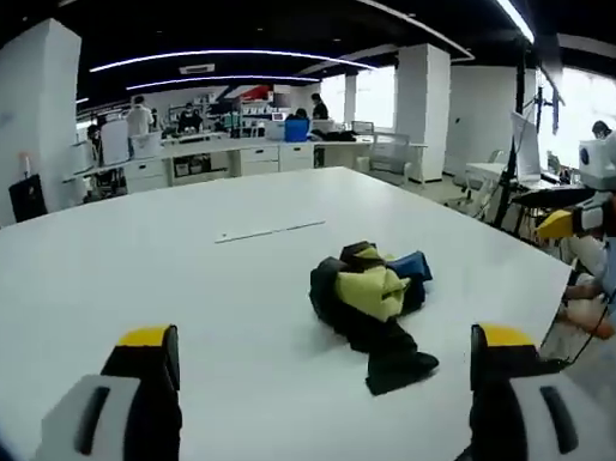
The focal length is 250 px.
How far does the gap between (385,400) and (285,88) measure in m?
6.89

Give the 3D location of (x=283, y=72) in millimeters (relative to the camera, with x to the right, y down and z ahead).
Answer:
(-691, -4105, 5676)

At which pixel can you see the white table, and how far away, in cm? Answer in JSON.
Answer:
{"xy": [167, 264], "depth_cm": 53.9}

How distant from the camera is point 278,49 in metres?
4.11

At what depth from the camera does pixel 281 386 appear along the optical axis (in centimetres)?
26.1

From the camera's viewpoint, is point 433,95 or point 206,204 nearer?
point 206,204

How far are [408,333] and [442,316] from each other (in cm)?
7.9

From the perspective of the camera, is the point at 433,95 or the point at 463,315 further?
the point at 433,95

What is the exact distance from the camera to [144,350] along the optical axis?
75 mm

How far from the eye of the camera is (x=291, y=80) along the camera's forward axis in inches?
228.13

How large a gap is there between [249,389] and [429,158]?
4.59m

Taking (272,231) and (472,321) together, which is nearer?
(472,321)

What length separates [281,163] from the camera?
8.153 feet

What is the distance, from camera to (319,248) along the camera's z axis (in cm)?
57.3

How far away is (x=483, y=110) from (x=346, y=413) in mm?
5317

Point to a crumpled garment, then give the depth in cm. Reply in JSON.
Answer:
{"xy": [373, 299], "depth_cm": 29.5}

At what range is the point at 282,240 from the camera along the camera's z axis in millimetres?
616

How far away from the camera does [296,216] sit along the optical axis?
739 mm

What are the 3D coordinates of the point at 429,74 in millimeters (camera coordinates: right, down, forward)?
(2049, -2662, 3370)
